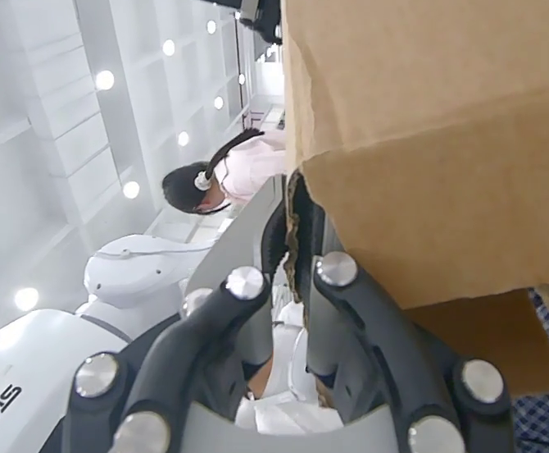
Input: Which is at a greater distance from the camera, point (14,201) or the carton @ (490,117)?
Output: point (14,201)
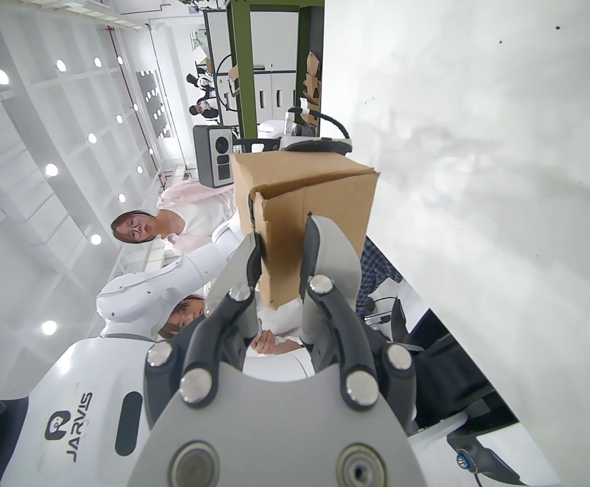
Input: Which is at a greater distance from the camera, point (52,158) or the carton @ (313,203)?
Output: point (52,158)
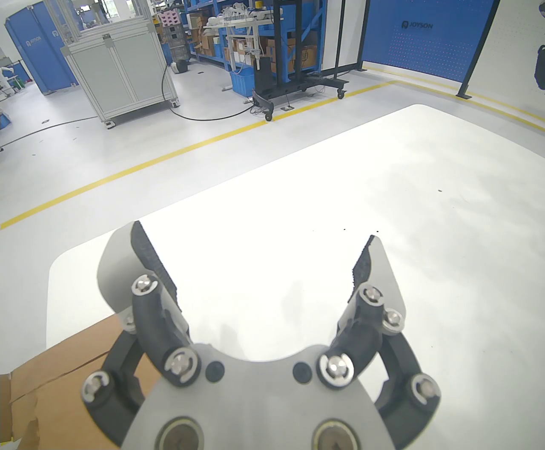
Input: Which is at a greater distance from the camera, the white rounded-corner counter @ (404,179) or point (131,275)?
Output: white rounded-corner counter @ (404,179)
